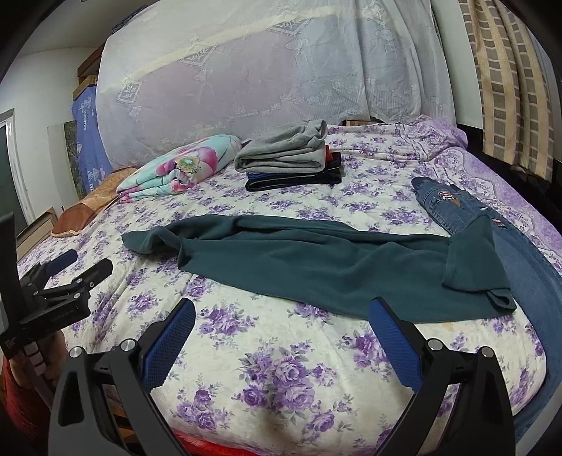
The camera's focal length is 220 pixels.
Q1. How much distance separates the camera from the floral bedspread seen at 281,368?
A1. 16.0 cm.

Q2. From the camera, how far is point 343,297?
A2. 21.7 cm.

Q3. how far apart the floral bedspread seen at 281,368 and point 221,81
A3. 105.8 cm.

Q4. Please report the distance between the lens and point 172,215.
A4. 47.7 cm.

